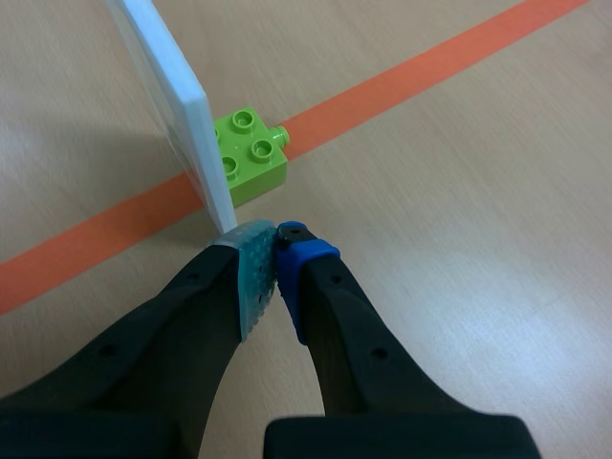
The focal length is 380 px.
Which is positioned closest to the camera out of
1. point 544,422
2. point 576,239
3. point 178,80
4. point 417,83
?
point 178,80

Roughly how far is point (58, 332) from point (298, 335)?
104mm

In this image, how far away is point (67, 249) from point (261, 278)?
0.314ft

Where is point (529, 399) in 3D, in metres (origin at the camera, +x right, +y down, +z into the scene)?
(0.088, 0.069, 0.149)

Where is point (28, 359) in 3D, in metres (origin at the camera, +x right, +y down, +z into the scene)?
(-0.111, 0.051, 0.144)

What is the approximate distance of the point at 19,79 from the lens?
0.184 meters

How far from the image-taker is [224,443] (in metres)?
0.138

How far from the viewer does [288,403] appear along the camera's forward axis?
14.4 cm

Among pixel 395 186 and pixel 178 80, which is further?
pixel 395 186

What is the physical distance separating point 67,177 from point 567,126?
0.247 metres

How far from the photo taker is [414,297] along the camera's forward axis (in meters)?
0.160

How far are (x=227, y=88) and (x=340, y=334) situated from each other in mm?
154

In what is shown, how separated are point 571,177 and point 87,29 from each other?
26.0 cm

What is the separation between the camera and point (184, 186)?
0.559 ft

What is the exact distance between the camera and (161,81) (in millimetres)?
83

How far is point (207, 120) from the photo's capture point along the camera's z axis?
8.0 cm

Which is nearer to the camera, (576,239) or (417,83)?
(576,239)

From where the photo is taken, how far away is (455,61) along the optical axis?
201 millimetres

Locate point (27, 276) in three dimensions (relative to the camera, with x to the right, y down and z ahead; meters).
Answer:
(-0.119, 0.021, 0.154)

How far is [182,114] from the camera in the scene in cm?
7.8

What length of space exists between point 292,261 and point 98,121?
13.4 centimetres

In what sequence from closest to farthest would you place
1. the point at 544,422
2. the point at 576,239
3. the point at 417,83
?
the point at 544,422 < the point at 576,239 < the point at 417,83

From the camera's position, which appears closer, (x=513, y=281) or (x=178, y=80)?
(x=178, y=80)
